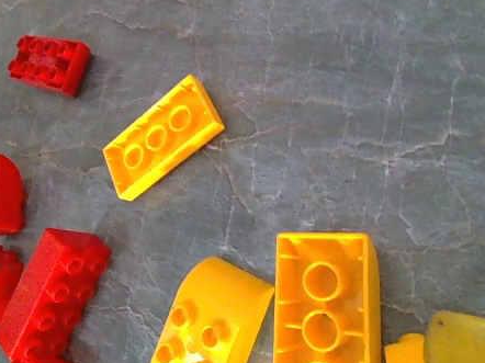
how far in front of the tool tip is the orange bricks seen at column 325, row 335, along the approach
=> 0.035 m from the fingertips.
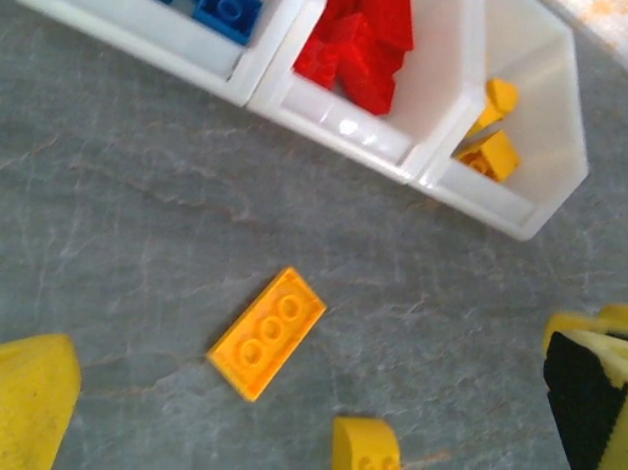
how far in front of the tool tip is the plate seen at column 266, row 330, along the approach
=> 0.121 m from the fingertips.
